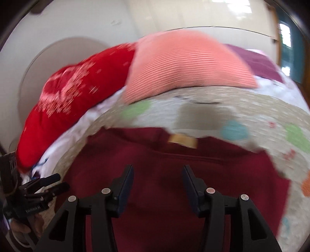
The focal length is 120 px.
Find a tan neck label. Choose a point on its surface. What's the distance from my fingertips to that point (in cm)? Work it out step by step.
Where the fingertips would meet: at (156, 169), depth ~ 12.9 cm
Tan neck label: at (182, 140), depth ~ 20.3 cm
Forward = object depth - fingertip depth = 20.3 - 12.9 = 7.4 cm
Right of the fingertips ~ 4.5 cm
Down from the fingertips ~ -2.9 cm
Straight-line distance = sqrt(forward**2 + right**2 + down**2) = sqrt(7.4**2 + 4.5**2 + (-2.9)**2) = 9.1 cm
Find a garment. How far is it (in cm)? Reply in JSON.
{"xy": [174, 194], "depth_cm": 13.5}
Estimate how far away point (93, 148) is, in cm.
21.8
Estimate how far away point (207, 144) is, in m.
0.185
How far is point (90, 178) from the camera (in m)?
0.175
